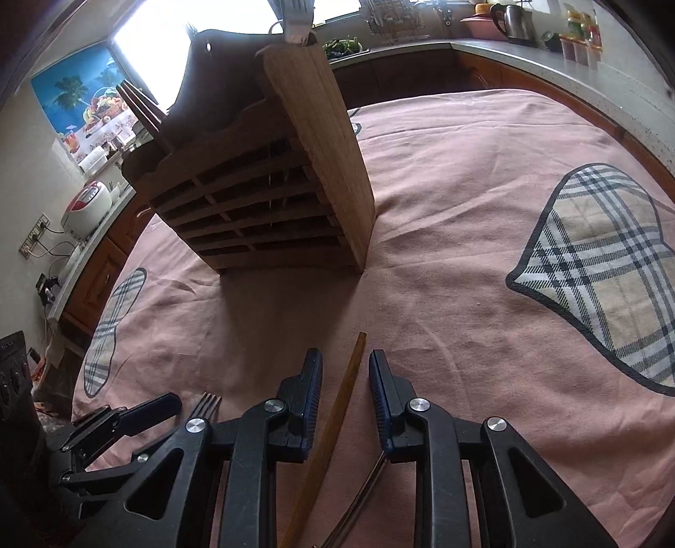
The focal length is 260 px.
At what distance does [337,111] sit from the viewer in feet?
0.386

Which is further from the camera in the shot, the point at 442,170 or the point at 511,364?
the point at 442,170

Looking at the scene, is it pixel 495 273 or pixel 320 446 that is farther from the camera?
pixel 495 273

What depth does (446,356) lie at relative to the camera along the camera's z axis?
11.7 centimetres

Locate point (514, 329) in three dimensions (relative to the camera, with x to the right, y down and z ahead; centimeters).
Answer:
(8.6, 2.1, 11.0)

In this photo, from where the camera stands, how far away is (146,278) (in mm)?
278

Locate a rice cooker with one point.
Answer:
[86,208]

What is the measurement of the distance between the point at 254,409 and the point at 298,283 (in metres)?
0.109

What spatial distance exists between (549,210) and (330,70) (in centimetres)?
17.0

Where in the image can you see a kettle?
[512, 21]

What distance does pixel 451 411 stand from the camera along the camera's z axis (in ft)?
0.332

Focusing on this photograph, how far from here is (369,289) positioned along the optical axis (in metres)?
0.155

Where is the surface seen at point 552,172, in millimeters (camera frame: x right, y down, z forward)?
(180, -101, 152)

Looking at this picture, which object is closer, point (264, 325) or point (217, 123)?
point (217, 123)

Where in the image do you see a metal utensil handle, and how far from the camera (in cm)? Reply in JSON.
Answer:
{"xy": [362, 497], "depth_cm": 8.9}

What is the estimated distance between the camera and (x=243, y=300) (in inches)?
7.36

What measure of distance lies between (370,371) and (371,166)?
19.5cm

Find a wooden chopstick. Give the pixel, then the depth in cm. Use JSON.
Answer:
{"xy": [337, 417], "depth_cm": 11.6}

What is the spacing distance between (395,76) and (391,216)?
1071 mm

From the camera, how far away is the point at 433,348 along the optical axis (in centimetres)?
12.1

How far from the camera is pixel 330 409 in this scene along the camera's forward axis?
120 mm
